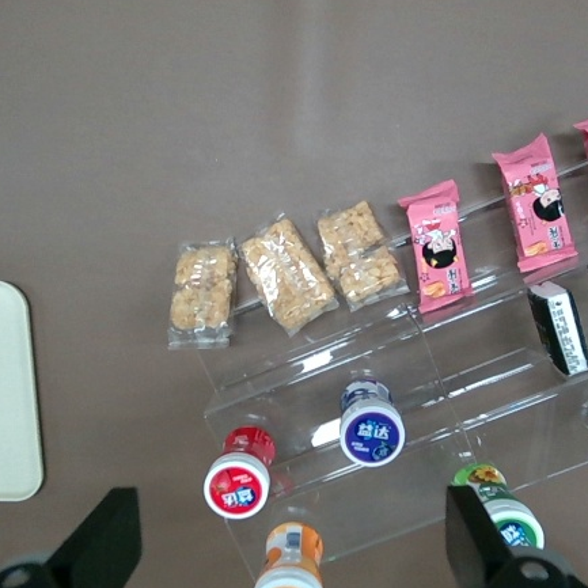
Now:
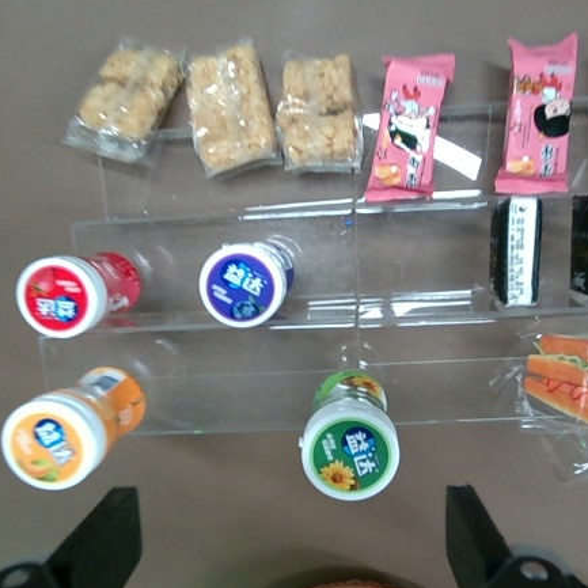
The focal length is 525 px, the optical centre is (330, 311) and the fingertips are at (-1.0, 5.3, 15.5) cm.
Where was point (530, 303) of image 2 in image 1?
[587, 368]
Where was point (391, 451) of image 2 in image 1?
[536, 531]
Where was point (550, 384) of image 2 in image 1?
out of view
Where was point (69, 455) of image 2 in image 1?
out of view
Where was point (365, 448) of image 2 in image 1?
[518, 535]
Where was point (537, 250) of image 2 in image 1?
[578, 327]
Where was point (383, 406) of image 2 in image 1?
[510, 490]
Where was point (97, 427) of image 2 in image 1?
[314, 582]
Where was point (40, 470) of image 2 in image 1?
out of view
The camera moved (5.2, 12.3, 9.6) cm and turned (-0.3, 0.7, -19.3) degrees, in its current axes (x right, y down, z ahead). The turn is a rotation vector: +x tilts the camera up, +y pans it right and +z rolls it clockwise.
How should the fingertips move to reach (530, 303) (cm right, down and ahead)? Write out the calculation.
Match in image 1: (587, 368)
Lens distortion: small
Without the rotation = (587, 368) rotated by (0.3, -0.7, 19.3) degrees = (546, 445)
Parallax in y = 445 − 303 = 142 px
Pixels from centre = 445 − 311 = 134 px
Depth = (focal length × move down − pixels from centre × move ahead) ÷ parallax = (525 × 12.3 − 134 × 9.6) ÷ 142 = (6457.5 − 1286.4) ÷ 142 = 5171.1 ÷ 142 = 36.4 cm
Right of the camera = (x − centre x) × depth ÷ focal length = (530 − 330) × 36.4 ÷ 525 = 13.9 cm
Down from the camera = (y − centre y) × depth ÷ focal length = (303 − 311) × 36.4 ÷ 525 = -0.6 cm
From the fingertips = (right, down, depth) − fingertips = (13.9, -0.6, 36.4) − (-1.0, 5.3, 15.5) = (14.9, -5.9, 20.9) cm
If I closed now, would that point be between the fingertips? no
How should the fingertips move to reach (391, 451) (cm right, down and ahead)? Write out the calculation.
Match in image 1: (536, 531)
Lens distortion: small
Without the rotation = (536, 531) rotated by (0.3, -0.7, 19.3) degrees = (445, 581)
Parallax in y = 581 − 451 = 130 px
Pixels from centre = 581 − 311 = 270 px
Depth = (focal length × move down − pixels from centre × move ahead) ÷ parallax = (525 × 12.3 − 270 × 9.6) ÷ 130 = (6457.5 − 2592) ÷ 130 = 3865.5 ÷ 130 = 29.7 cm
Right of the camera = (x − centre x) × depth ÷ focal length = (391 − 330) × 29.7 ÷ 525 = 3.5 cm
Down from the camera = (y − centre y) × depth ÷ focal length = (451 − 311) × 29.7 ÷ 525 = 7.9 cm
From the fingertips = (right, down, depth) − fingertips = (3.5, 7.9, 29.7) − (-1.0, 5.3, 15.5) = (4.5, 2.6, 14.2) cm
If I closed now, would that point be between the fingertips? no
